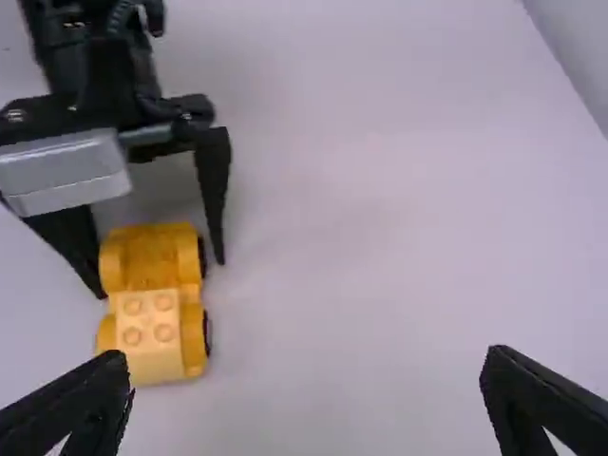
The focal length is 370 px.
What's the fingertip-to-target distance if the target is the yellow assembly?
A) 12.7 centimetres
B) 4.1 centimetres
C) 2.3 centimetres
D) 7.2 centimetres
A) 12.7 centimetres

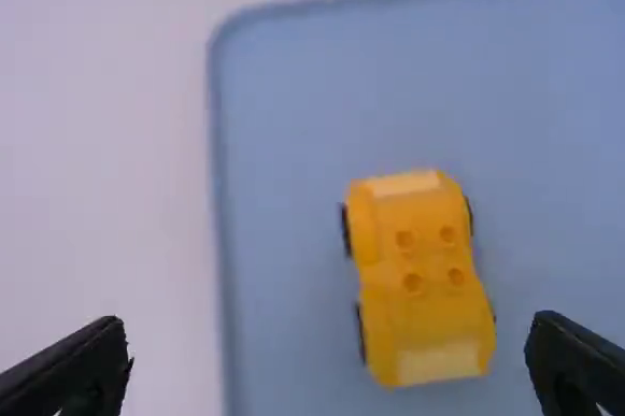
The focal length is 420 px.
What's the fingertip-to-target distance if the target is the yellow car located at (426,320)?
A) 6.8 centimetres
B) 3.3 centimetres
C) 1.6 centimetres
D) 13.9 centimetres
A) 6.8 centimetres

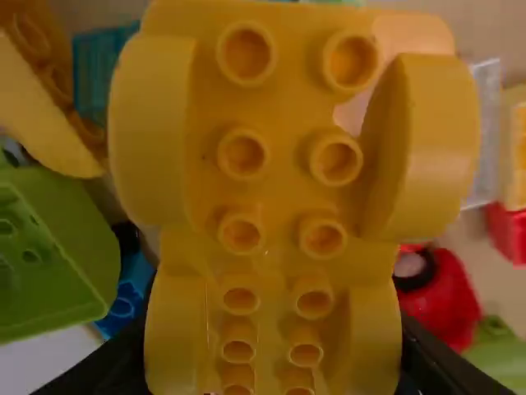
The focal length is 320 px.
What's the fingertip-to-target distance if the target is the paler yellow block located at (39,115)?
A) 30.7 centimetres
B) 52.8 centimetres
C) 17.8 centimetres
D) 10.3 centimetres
D) 10.3 centimetres

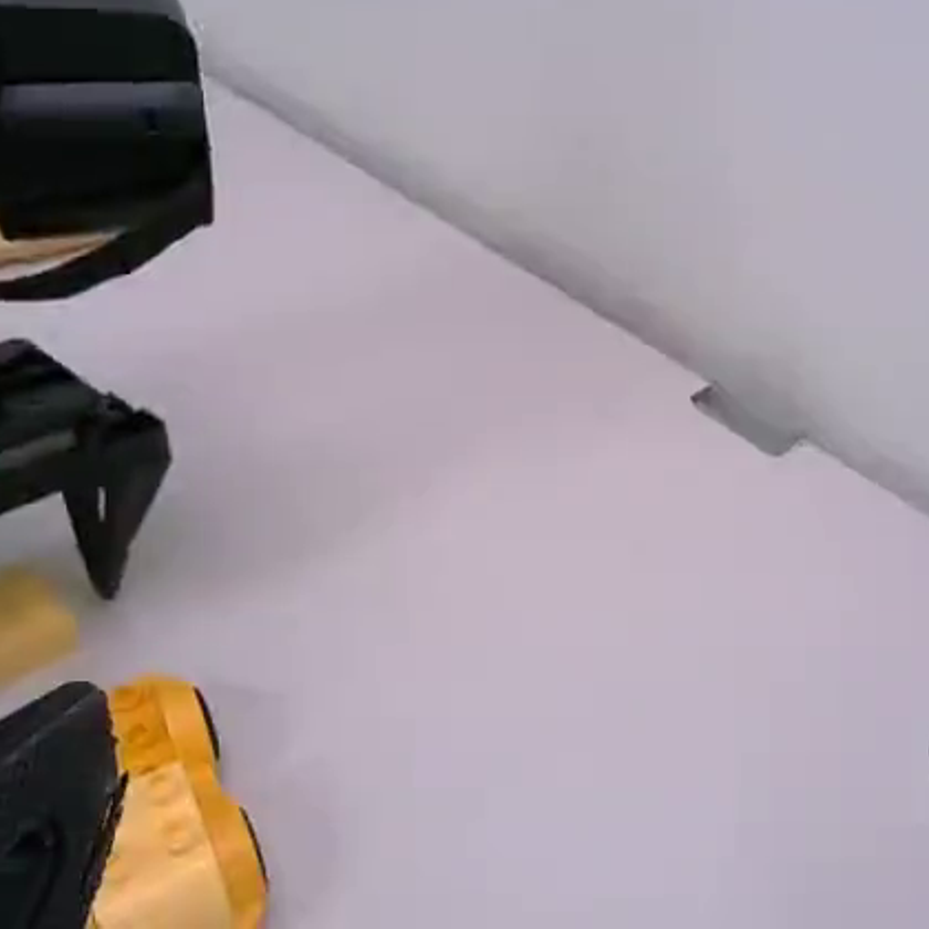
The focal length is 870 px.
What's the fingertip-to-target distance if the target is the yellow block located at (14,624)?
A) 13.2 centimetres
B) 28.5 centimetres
B) 28.5 centimetres

